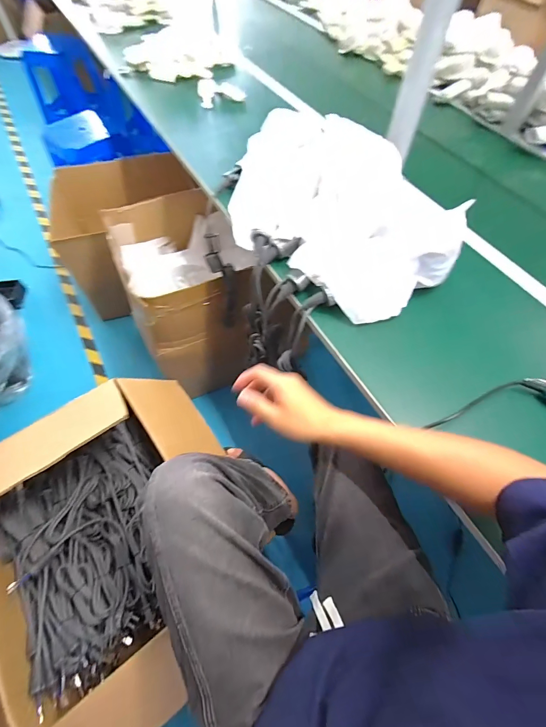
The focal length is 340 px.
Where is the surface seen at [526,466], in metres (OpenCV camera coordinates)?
(0.273, 0.111, 0.362)

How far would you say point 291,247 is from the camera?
0.634m

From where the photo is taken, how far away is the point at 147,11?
48.60 inches

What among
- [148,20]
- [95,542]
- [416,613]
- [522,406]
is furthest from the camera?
[148,20]

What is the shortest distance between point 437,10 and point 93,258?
1.241 m

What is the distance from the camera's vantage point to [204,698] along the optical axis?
391 millimetres

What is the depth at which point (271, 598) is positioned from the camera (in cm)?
45.0

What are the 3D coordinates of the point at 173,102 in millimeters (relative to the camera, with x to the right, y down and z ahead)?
(-303, -795, 1021)

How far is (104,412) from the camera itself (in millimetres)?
702

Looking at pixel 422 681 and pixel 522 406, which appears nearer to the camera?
pixel 422 681

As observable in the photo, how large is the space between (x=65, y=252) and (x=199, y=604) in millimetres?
1298

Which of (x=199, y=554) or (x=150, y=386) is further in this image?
(x=150, y=386)

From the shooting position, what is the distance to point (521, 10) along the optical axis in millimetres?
1775

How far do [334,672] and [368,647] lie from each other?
4.9 centimetres

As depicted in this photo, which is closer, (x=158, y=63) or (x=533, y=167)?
(x=533, y=167)

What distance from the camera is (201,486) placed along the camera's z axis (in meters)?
0.430

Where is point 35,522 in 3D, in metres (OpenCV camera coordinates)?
(-0.496, 0.332, 0.700)

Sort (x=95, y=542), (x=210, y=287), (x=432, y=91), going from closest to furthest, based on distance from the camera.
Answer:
(x=95, y=542) < (x=210, y=287) < (x=432, y=91)

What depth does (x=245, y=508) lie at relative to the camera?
470 mm

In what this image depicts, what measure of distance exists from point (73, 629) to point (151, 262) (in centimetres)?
94.8

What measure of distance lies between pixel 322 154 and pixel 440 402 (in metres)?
0.635

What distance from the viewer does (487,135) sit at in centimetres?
94.2

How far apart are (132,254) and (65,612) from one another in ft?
2.953
